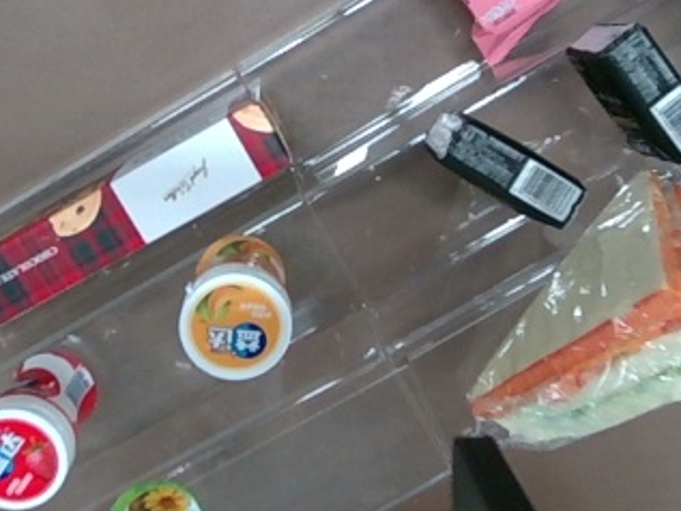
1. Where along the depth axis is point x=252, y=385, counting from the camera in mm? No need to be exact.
590 mm
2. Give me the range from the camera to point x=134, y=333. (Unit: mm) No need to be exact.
549 mm
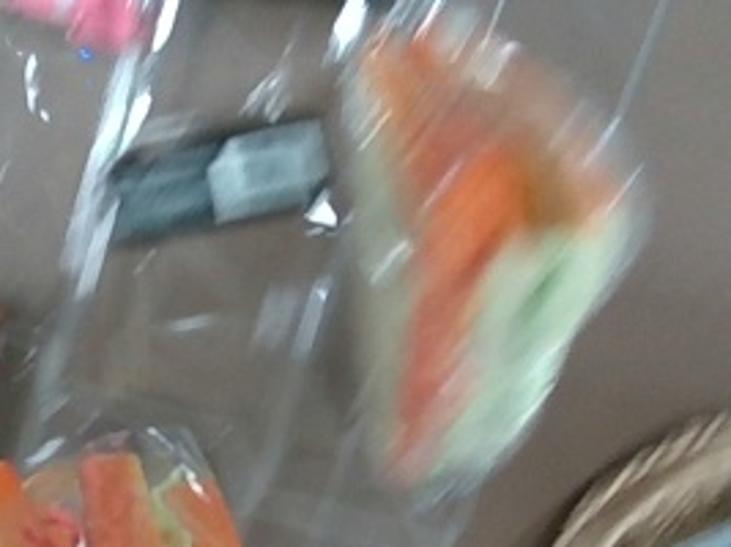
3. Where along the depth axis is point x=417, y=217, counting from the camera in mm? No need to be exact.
272 mm
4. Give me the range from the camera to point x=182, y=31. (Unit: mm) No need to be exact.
476 mm
